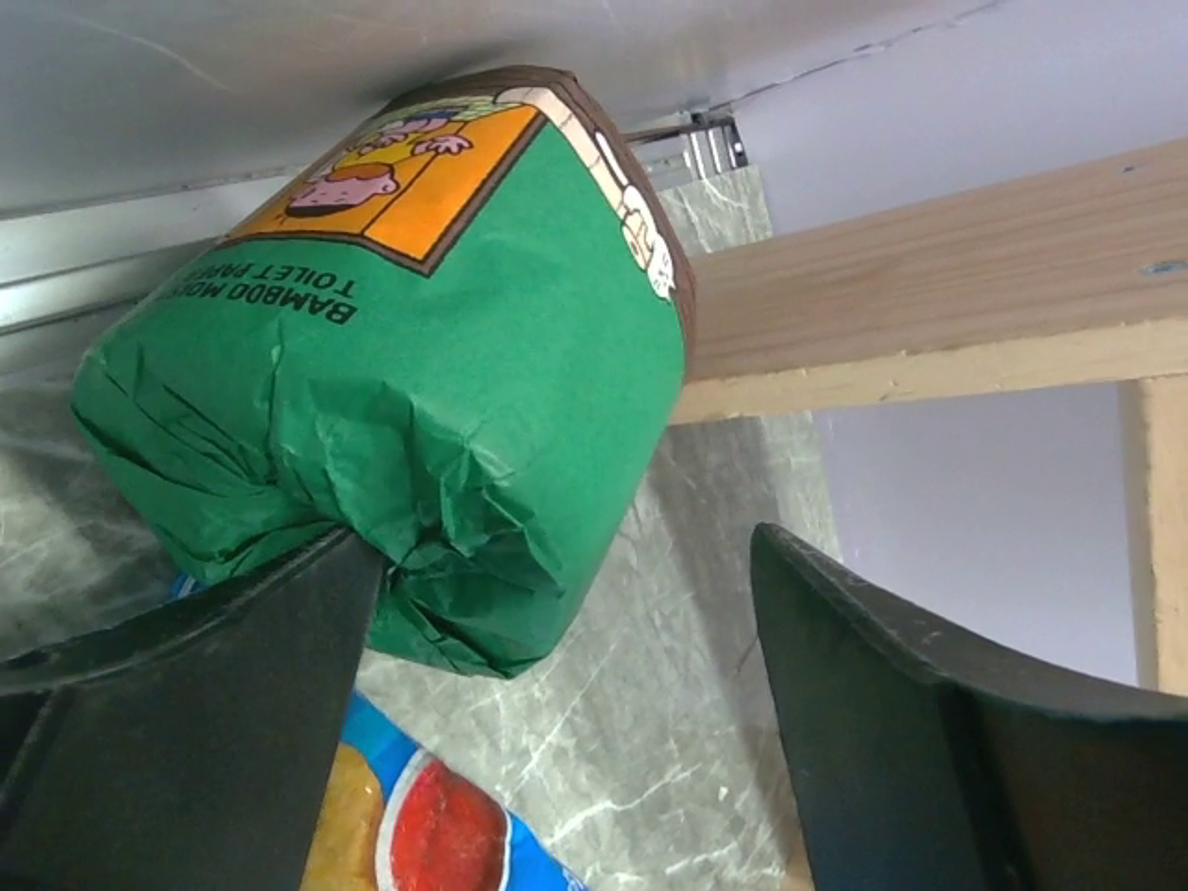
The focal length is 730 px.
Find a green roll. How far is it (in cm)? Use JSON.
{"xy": [427, 353], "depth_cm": 12.1}
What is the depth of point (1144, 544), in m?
0.192
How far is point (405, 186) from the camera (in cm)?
13.8
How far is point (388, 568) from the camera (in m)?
0.144
